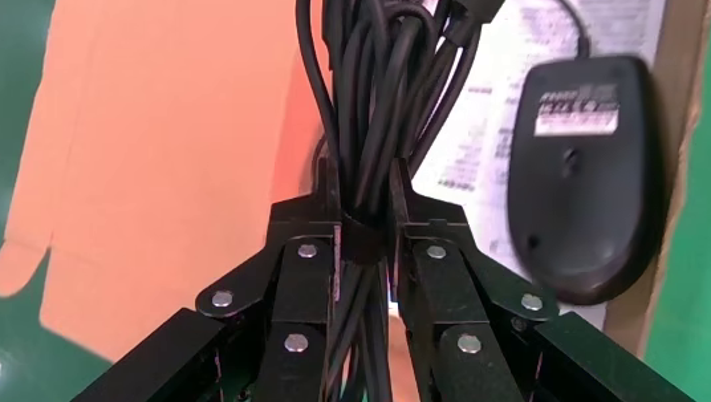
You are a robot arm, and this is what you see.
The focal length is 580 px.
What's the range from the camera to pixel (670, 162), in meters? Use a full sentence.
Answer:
The distance from the camera to pixel (670, 162) is 0.233 m.
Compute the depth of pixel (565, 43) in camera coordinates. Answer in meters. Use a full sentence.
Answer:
The distance between the lens and pixel (565, 43) is 0.257 m.
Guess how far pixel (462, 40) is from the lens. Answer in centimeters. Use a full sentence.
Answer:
Looking through the camera, pixel (462, 40) is about 15.3 cm away.
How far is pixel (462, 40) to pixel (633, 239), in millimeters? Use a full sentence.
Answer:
The vector from pixel (462, 40) to pixel (633, 239) has a length of 114 mm.
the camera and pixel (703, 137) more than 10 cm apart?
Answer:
Yes
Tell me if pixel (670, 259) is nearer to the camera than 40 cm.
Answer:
Yes
